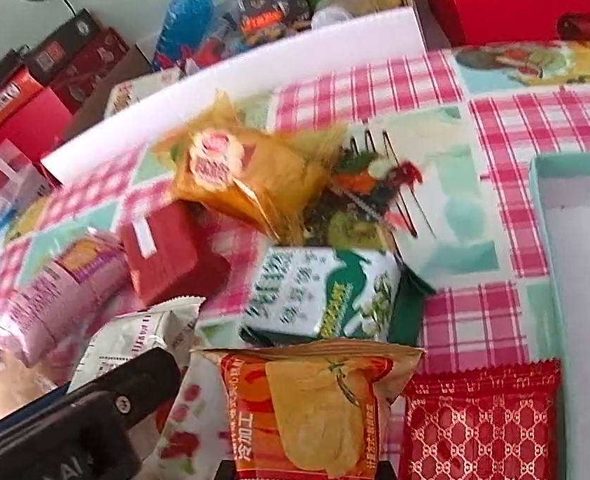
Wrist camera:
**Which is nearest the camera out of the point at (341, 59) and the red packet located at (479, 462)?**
red packet located at (479, 462)

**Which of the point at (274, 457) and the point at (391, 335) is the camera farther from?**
point at (391, 335)

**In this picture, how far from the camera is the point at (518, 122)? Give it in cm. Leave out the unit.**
21.3

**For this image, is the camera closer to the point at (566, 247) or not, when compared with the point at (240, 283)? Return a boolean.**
true

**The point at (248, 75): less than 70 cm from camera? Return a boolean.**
true

